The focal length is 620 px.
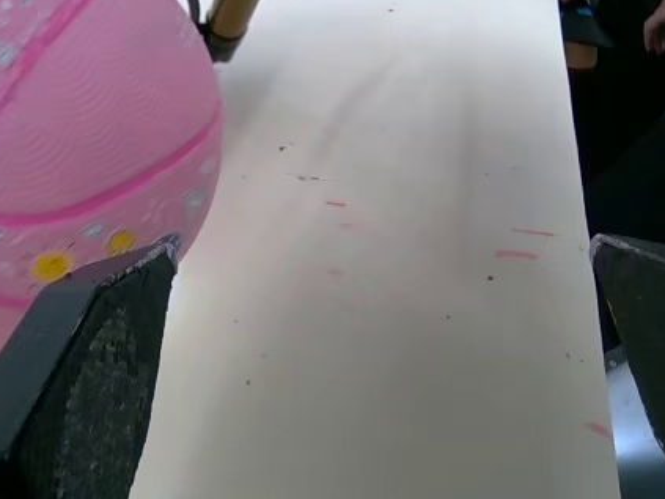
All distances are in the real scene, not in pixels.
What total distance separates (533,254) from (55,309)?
0.927 feet

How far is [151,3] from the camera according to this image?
0.667 ft

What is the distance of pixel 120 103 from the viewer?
0.617 ft

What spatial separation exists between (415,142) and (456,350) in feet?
0.55

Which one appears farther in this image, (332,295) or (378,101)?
(378,101)

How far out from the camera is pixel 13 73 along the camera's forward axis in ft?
0.56

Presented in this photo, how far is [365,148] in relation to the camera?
0.39m

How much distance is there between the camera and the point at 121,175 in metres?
0.19

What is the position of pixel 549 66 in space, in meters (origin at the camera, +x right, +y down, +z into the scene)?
(0.169, -0.142, 0.472)

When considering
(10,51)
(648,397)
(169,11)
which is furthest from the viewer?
(169,11)

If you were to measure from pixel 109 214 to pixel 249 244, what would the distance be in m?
0.14

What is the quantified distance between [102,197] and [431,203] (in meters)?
0.21

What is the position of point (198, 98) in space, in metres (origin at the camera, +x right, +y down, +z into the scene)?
(-0.047, -0.053, 0.215)

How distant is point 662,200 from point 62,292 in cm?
72.9

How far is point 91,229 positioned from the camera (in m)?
0.19

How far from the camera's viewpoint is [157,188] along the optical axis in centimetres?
20.1

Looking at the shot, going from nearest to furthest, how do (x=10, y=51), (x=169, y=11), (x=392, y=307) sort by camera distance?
(x=10, y=51) < (x=169, y=11) < (x=392, y=307)

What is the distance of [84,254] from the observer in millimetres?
188

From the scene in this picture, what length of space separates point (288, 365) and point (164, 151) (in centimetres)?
11.4

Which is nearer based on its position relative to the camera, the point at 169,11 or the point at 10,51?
the point at 10,51

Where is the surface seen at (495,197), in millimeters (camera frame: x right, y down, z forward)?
(93, -30, 355)

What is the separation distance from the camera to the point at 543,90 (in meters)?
0.44

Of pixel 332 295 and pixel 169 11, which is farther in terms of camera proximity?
pixel 332 295
